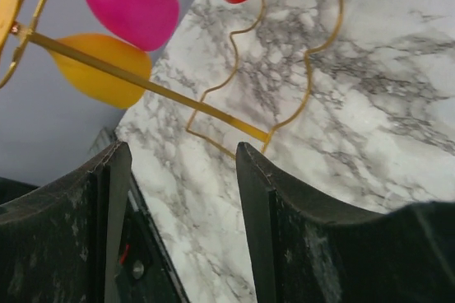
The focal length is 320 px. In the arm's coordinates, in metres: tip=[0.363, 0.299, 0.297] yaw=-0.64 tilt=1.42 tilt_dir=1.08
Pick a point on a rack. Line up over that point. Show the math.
Rack: pixel (200, 107)
Going straight down, the gripper lands at: (383, 218)
Offset right in the picture ≈ -0.150 m
Offset up in the picture ≈ 0.145 m
Picture right, in the arm's axes = (cos(yaw), sin(yaw)) = (cos(-0.64), sin(-0.64)) = (0.802, -0.597)
Picture up, in the arm's axes = (-sin(yaw), cos(yaw)) = (0.597, 0.802)
Move = offset right × picture right + offset up × picture up = -0.150 × (0.802, -0.597) + 0.145 × (0.597, 0.802) = (-0.034, 0.206) m
New position = tip + move = (0.363, 0.299) + (-0.034, 0.206) = (0.329, 0.505) m
Distance to move = √((-0.034)² + 0.206²) = 0.209 m
Already lined up (within 0.02 m)? 0.209 ≥ 0.02, so no
